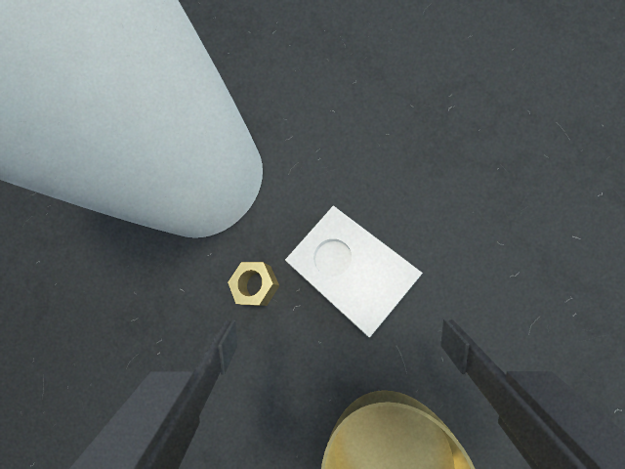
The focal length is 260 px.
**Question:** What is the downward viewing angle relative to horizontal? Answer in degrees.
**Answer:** 70

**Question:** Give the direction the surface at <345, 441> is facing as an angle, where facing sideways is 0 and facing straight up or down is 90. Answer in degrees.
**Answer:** 90

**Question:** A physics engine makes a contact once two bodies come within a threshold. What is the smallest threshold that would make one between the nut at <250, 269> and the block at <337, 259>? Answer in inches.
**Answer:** 0.7

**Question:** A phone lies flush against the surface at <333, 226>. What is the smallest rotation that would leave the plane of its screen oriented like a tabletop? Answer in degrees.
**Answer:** 0

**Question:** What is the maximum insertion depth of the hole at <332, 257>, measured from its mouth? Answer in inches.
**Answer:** 0.3

